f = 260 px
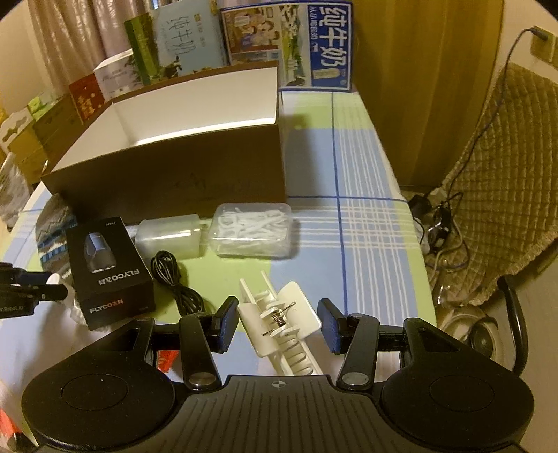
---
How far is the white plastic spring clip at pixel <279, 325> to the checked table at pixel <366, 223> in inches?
7.8 inches
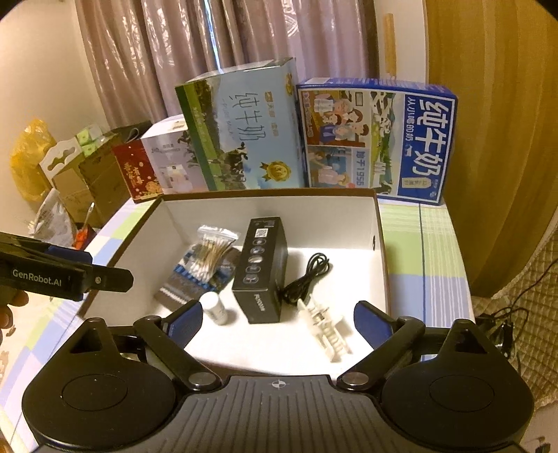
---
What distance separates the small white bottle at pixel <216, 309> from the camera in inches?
12.6 inches
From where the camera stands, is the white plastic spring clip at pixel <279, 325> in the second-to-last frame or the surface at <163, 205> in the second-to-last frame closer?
the white plastic spring clip at pixel <279, 325> in the second-to-last frame
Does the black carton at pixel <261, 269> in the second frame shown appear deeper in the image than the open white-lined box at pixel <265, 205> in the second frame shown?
no
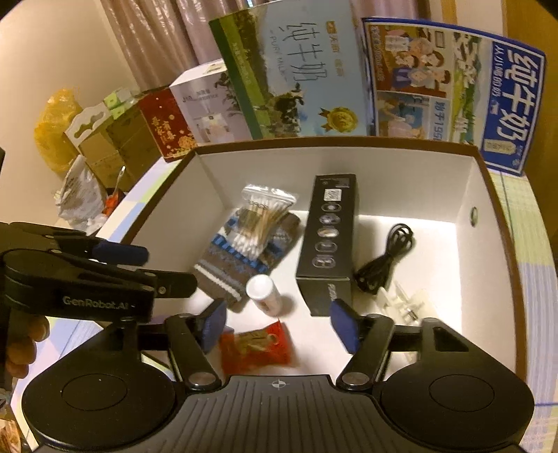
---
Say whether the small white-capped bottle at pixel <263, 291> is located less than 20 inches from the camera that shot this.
yes
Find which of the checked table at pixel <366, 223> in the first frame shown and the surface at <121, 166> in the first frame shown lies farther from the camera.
the checked table at pixel <366, 223> in the first frame shown
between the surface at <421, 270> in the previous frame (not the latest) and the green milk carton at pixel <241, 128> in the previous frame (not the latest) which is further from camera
the green milk carton at pixel <241, 128> in the previous frame (not the latest)
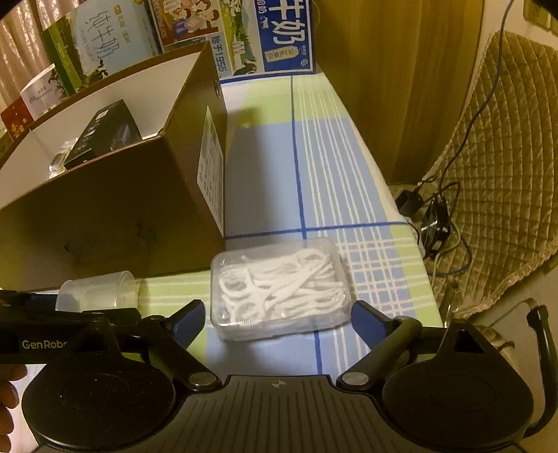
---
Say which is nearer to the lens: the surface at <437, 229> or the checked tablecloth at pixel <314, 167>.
the checked tablecloth at pixel <314, 167>
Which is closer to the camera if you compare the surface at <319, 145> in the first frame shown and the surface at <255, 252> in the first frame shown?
the surface at <255, 252> in the first frame shown
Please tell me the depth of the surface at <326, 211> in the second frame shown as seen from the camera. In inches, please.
14.2 inches
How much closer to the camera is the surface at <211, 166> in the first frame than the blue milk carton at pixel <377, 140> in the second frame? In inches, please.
6.3 inches
